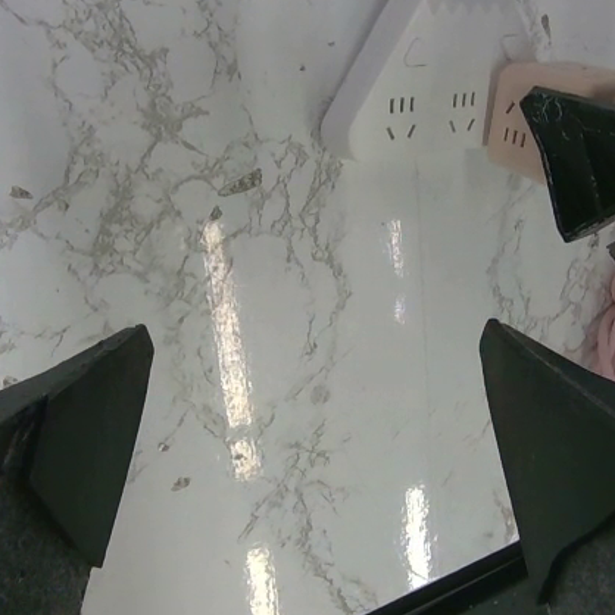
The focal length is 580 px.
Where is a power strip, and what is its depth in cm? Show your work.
Position in the image: (418, 89)
Endpoints: (376, 23), (494, 87)
Span in the image = sqrt((494 - 376)^2 + (87 - 23)^2) = 134 px
Physical span ≈ 7.6 cm
Distance from the camera = focal length * physical span / span in the image = 580 * 7.6 / 134 = 32.9 cm
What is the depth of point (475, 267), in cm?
38.9
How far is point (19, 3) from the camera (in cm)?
25.0
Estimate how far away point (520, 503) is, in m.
0.12
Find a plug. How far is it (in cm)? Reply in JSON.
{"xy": [512, 149], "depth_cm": 31.2}
